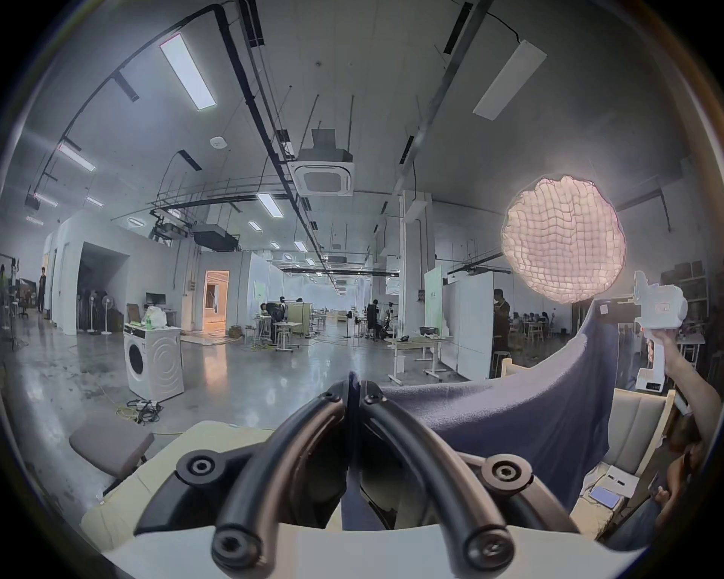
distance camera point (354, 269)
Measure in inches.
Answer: It's 305.1 inches away.
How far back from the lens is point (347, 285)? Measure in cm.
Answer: I'd estimate 759.1 centimeters.
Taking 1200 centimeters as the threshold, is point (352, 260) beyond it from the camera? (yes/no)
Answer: No
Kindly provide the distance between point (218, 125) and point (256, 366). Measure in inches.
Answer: 216.1 inches
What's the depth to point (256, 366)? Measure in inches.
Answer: Looks like 148.3 inches.
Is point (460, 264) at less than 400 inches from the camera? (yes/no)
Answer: Yes
